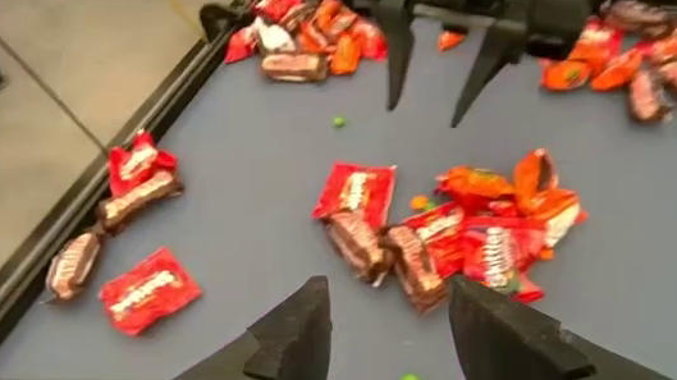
Measure longest side of the dark brown candy wrapper at [416, 270].
=> 83 mm
How far from the camera would you say the dark brown candy bar at [118, 207] is?
=> 442 mm
For a two-finger grasp, how wide is the dark brown candy wrapper at [416, 270]?
=> 33 mm
Could you estimate how far the dark brown candy wrapper at [416, 270] is from the camera?
=> 356 mm
